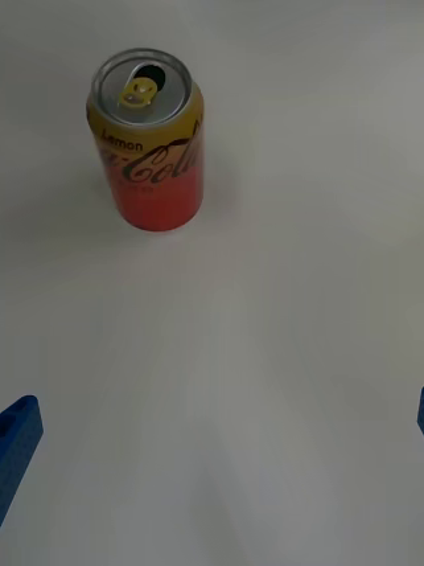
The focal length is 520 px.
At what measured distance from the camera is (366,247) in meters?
0.38

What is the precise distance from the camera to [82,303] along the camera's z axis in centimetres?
35.1

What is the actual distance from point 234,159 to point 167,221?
8.2cm

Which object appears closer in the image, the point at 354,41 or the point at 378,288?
the point at 378,288

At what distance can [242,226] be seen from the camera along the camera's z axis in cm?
37.8

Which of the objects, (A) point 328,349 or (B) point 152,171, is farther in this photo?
(A) point 328,349

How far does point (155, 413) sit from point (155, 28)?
1.052 feet

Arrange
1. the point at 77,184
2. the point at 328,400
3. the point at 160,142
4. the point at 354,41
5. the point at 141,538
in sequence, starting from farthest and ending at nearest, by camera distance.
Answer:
the point at 354,41 > the point at 77,184 > the point at 328,400 > the point at 141,538 > the point at 160,142

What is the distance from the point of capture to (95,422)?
325 mm

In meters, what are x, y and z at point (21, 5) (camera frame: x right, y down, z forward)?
(-0.166, -0.241, 0.443)

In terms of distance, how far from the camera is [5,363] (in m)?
0.33

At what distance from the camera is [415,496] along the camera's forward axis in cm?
31.9

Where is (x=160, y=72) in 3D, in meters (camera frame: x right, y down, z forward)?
(-0.028, -0.114, 0.275)

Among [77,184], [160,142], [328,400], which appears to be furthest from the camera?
[77,184]

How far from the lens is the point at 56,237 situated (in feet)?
1.20

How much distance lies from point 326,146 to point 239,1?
16.8 centimetres

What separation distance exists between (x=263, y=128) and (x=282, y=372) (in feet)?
0.63

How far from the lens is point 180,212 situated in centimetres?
35.3

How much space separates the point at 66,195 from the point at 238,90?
0.538 feet

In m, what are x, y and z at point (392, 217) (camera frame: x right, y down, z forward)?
(0.136, -0.049, 0.384)

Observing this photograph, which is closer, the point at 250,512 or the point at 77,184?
the point at 250,512

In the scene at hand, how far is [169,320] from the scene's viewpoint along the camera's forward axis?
0.35 metres

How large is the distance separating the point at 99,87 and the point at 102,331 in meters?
0.15
